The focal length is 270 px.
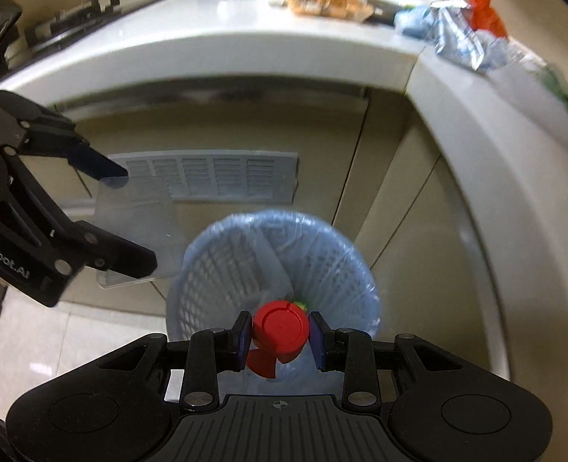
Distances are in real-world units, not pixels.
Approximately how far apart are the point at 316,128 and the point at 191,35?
0.14 meters

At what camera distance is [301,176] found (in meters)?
0.31

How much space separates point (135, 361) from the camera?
72mm

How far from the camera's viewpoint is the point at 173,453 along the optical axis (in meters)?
0.04

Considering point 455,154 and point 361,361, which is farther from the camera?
point 455,154

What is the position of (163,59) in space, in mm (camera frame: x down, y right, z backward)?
(-136, -92, -174)

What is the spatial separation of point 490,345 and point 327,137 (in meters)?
0.23

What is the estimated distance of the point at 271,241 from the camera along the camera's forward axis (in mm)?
382

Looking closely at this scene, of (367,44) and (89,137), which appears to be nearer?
(367,44)

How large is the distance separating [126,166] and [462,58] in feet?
1.23

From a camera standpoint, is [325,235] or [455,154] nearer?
[455,154]

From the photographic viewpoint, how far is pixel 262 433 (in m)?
0.04

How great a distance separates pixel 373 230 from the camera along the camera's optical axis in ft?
1.11

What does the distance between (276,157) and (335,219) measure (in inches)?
5.11

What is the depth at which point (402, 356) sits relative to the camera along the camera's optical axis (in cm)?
7.5

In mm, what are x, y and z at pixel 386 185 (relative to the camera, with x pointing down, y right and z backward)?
(-53, 116, -302)

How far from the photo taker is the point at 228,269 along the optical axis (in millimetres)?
384

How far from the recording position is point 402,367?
0.238ft

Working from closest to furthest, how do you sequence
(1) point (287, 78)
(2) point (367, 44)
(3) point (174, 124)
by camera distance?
1. (2) point (367, 44)
2. (1) point (287, 78)
3. (3) point (174, 124)

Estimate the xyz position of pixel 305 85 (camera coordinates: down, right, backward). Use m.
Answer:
(-0.127, 0.019, -0.220)

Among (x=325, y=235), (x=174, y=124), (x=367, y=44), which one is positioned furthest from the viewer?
(x=325, y=235)

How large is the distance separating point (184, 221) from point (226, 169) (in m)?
0.12

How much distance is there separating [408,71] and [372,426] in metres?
0.23
